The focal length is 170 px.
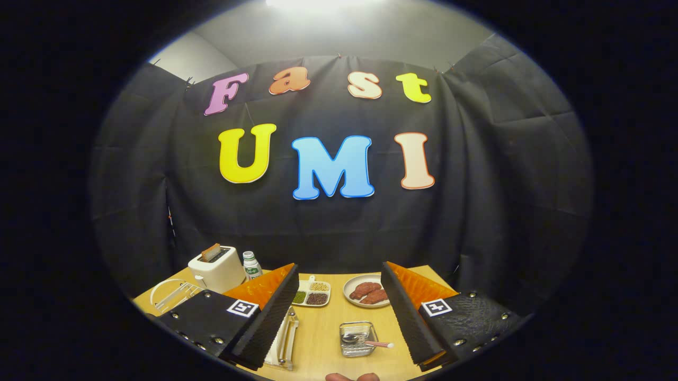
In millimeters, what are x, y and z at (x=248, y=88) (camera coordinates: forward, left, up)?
(652, 523, 682)

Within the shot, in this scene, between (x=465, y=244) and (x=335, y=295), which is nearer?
(x=335, y=295)

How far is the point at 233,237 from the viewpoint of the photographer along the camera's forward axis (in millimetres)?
695

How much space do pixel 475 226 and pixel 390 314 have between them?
2.106 feet

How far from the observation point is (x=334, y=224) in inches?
28.83

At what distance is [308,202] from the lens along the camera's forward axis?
720 millimetres

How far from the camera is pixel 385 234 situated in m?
0.743

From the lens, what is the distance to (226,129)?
2.162 feet

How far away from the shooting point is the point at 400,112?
2.379 ft

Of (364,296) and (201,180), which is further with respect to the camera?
(201,180)

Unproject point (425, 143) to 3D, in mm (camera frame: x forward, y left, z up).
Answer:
(731, -391, 298)

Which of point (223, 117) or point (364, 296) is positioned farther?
point (223, 117)

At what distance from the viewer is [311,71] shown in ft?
2.217

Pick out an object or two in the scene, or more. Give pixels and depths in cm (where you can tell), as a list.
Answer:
- small bottle [251,264]: 45.1 cm
- wooden table [323,328]
- toaster [214,270]: 36.9 cm
- small clear basket [357,330]
- clear dish rack [288,330]

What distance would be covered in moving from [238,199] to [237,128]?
0.402 metres

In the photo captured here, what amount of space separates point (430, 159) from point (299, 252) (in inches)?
31.03

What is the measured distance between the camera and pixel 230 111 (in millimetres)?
654

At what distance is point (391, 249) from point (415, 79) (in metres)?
1.085
